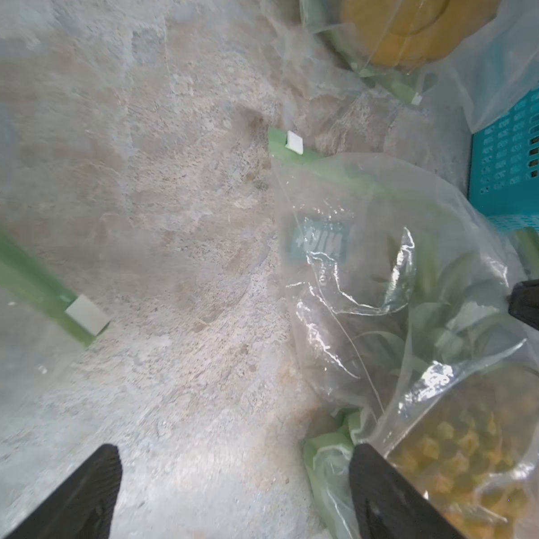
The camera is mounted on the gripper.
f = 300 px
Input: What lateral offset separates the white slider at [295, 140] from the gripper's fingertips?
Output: 0.039 metres to the right, more or less.
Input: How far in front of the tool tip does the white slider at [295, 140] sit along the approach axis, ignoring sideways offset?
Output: Close to 0.158 metres.
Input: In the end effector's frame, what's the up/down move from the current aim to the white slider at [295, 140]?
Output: Approximately 0.076 metres up.
